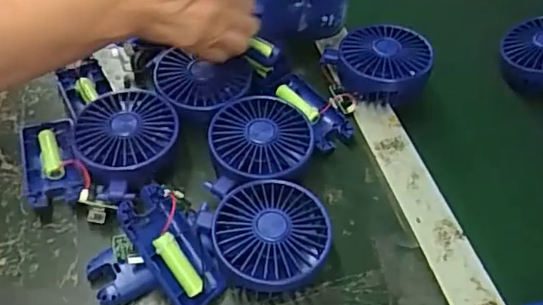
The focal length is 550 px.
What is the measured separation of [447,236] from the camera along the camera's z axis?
0.443 meters

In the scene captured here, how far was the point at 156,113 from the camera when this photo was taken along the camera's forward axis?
471 mm

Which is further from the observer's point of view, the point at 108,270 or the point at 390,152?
the point at 390,152

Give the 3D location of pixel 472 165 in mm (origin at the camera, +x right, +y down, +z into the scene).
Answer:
(213, 14, 584)

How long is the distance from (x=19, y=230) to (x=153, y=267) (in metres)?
0.132

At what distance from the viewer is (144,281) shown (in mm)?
413

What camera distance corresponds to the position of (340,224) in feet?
1.496

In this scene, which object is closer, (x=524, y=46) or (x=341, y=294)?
(x=341, y=294)

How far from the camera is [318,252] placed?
399mm

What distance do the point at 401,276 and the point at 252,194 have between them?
0.431 ft

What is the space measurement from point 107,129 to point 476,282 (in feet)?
1.038

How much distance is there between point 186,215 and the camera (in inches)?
16.75

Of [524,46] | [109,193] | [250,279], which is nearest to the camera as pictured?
[250,279]

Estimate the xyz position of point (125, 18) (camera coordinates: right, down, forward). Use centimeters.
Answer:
(-11.6, -10.6, 43.8)

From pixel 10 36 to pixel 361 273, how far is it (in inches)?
12.48

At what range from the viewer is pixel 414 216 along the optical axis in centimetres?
45.7

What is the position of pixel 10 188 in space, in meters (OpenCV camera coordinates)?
(-0.221, 0.031, 0.467)

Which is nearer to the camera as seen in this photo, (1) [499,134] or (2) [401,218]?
(2) [401,218]

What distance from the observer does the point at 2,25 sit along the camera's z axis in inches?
15.62

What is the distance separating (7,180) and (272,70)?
262 millimetres

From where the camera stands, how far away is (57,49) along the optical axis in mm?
425

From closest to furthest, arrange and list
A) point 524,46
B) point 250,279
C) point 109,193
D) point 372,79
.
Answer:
point 250,279 → point 109,193 → point 372,79 → point 524,46

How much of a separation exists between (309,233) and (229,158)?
95mm
